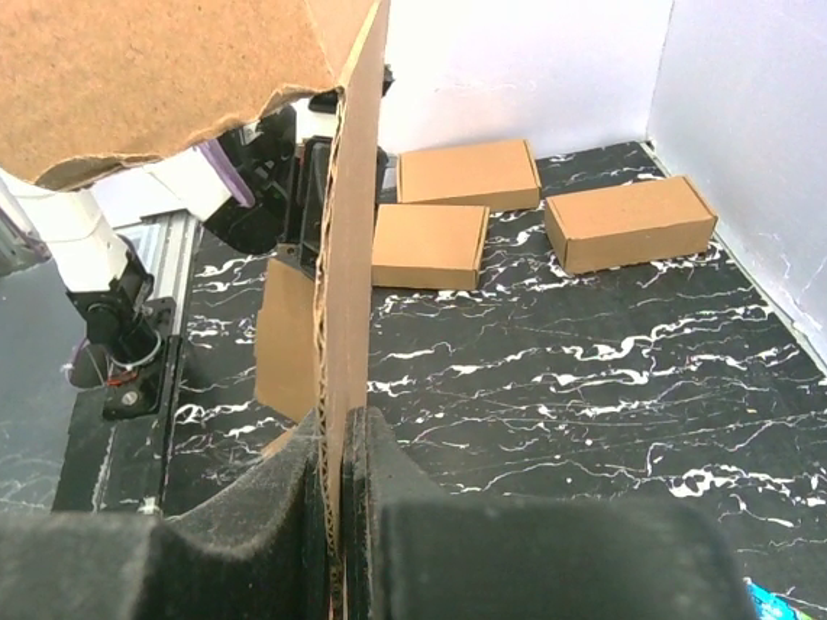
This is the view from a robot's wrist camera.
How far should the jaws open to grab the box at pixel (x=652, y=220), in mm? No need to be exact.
105
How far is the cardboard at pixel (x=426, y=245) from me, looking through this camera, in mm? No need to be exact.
751
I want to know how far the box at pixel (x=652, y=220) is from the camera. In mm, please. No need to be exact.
690
